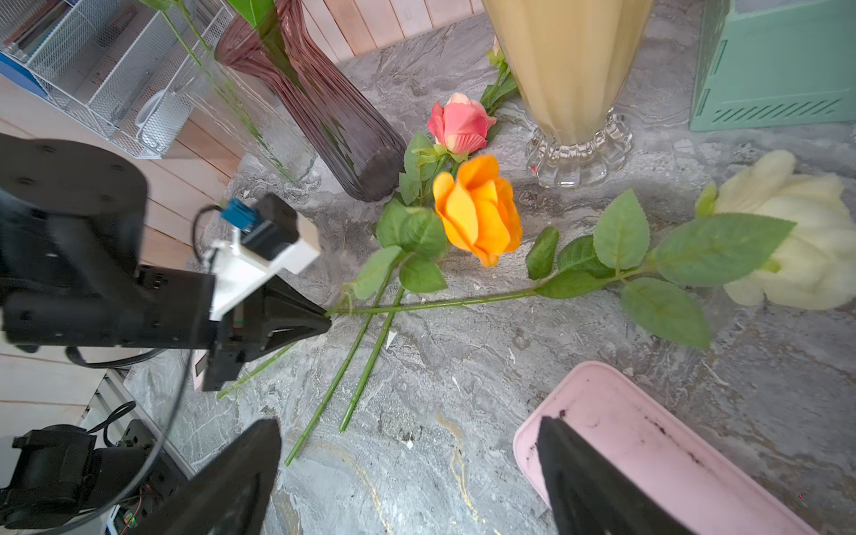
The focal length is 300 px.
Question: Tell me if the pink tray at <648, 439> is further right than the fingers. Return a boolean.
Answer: true

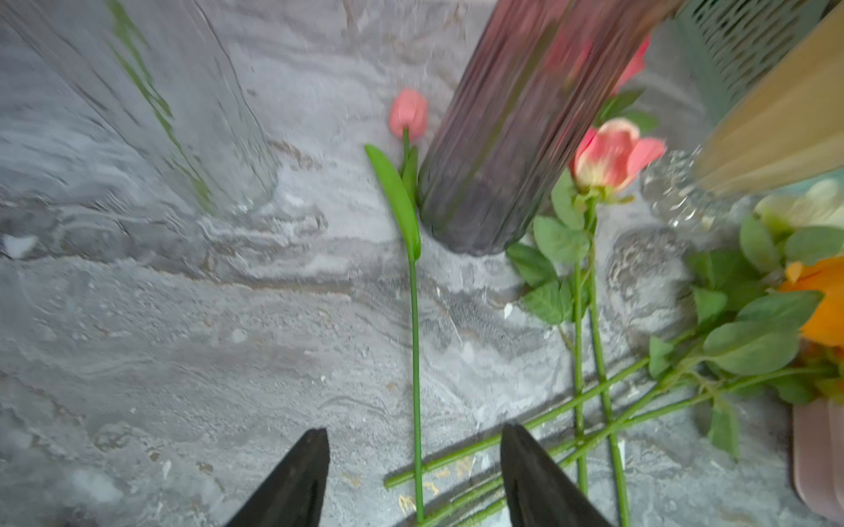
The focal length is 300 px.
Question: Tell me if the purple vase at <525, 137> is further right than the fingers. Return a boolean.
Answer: true

